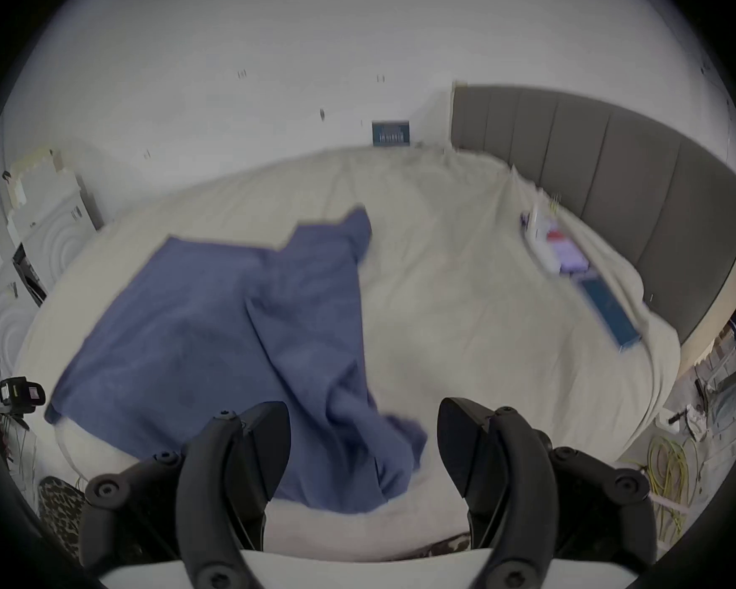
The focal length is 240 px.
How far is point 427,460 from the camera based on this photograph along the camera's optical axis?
0.168 metres

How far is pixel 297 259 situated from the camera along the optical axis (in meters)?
0.340

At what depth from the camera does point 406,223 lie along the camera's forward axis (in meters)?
0.399

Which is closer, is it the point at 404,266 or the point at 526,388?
the point at 526,388

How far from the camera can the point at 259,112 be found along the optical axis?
798mm

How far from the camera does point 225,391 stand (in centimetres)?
21.3

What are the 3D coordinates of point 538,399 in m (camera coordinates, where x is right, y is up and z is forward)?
(0.173, -0.105, 0.186)

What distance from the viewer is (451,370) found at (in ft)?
0.722

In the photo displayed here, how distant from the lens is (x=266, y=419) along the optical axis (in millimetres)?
81

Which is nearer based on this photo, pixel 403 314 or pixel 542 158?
pixel 403 314

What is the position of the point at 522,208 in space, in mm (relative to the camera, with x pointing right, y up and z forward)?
(331, 185, 422)

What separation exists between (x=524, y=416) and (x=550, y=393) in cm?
4.3

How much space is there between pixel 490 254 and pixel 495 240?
1.62 inches

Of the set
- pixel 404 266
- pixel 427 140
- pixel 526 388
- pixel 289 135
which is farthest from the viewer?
pixel 427 140

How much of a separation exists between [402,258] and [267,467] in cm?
30.4

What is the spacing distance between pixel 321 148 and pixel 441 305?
1.034 metres

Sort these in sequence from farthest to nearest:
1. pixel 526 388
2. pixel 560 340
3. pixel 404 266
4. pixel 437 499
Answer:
pixel 404 266
pixel 560 340
pixel 526 388
pixel 437 499

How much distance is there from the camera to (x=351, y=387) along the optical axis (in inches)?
8.02

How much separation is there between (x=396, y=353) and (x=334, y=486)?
0.141 m

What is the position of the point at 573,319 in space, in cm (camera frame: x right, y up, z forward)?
(27.6, -3.3, 24.1)

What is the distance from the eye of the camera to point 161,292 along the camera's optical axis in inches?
12.61

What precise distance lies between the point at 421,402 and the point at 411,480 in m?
0.073

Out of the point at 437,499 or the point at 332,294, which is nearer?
the point at 437,499
